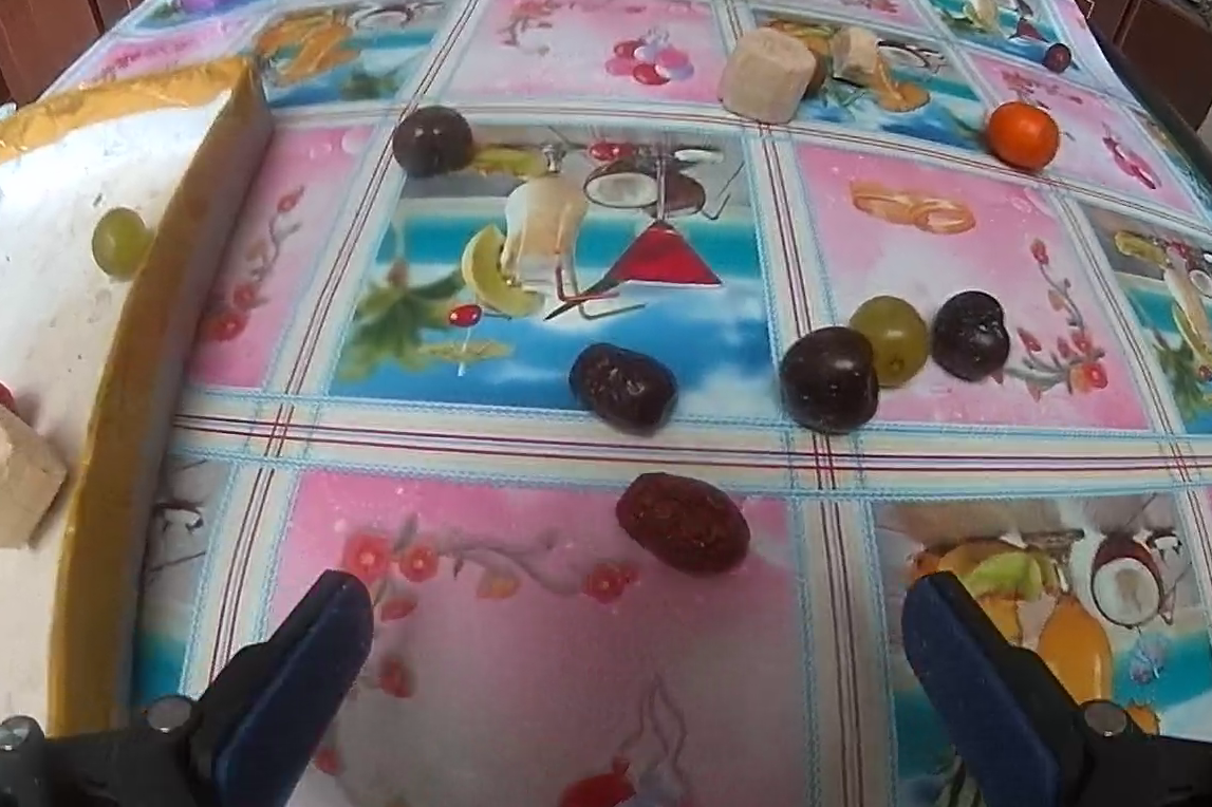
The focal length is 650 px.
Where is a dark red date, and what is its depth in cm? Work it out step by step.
Position in the image: (684, 522)
Endpoints: (624, 492), (748, 554)
Apparent size = sqrt((748 - 624)^2 + (554 - 492)^2) = 139 px
Real size: about 3.1 cm
Depth = focal length * real size / apparent size = 650 * 3.1 / 139 = 14.5 cm
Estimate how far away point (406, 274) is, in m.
0.188
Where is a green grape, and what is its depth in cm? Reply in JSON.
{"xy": [891, 325], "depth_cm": 16.4}
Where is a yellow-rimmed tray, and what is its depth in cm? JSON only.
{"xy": [148, 338], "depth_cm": 13.5}
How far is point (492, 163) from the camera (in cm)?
21.9
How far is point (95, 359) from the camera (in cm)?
16.0
